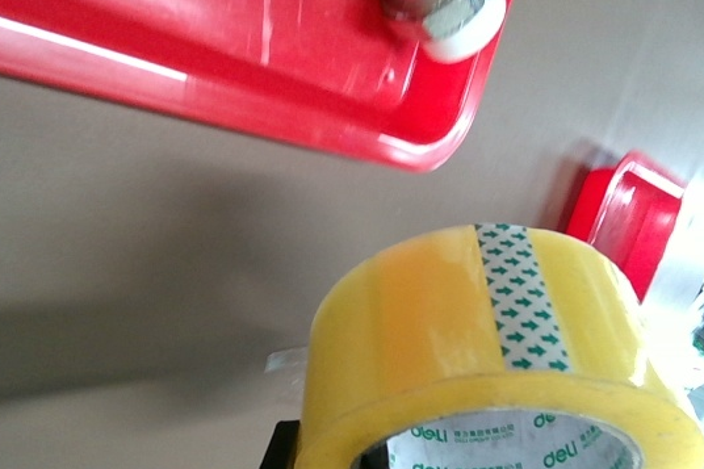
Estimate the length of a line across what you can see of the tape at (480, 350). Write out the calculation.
Physical size: about 8.7 cm
Opposite edges: (307, 376), (667, 386)
Size in the image = sqrt((667 - 307)^2 + (386 - 376)^2) = 360 px
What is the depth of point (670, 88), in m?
0.522
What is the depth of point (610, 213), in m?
0.513
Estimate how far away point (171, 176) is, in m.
0.191
